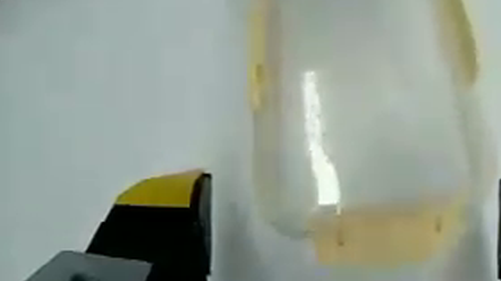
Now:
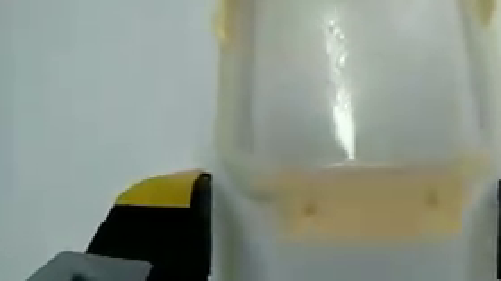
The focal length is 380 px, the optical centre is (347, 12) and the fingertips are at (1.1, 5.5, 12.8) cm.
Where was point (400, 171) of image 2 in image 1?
[406, 201]
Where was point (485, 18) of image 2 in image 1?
[471, 81]
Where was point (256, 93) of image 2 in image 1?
[282, 146]
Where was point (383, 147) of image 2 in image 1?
[391, 185]
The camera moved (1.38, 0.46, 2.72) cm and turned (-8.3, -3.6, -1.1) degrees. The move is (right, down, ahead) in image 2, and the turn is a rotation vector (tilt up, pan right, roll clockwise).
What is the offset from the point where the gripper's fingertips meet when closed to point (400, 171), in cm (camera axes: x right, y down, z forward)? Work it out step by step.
In image 1: (406, 201)
Lens distortion: too large to triangulate
Depth by eye ~ 13.0 cm
Right of the camera ~ 1.9 cm
Down from the camera ~ 5.8 cm
From the fingertips = (right, down, depth) - fingertips = (1.9, 5.8, 13.0) - (1.1, 5.5, 12.8) = (0.8, 0.3, 0.2) cm
If I closed now, would that point be between the fingertips? yes
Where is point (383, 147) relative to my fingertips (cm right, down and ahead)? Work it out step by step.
In image 1: (391, 185)
Lens distortion: large, but it mostly cancels out here
Without the rotation = (391, 185) rotated by (8.3, 3.6, 1.1) degrees = (410, 124)
Disparity in x = 410 - 383 = 27 px
Pixels from centre = 410 - 347 = 63 px
Depth = (focal length * move right - pixels from centre * move ahead) / disparity = (380 * 1.38 - 63 * 2.72) / 27 = (524.4 - 171.36) / 27 = 353.04 / 27 = 13.1 cm
Right of the camera ~ 1.3 cm
Down from the camera ~ 4.9 cm
From the fingertips = (right, down, depth) - fingertips = (1.3, 4.9, 13.1) - (1.1, 5.5, 12.8) = (0.2, -0.6, 0.3) cm
If I closed now, would that point be between the fingertips? yes
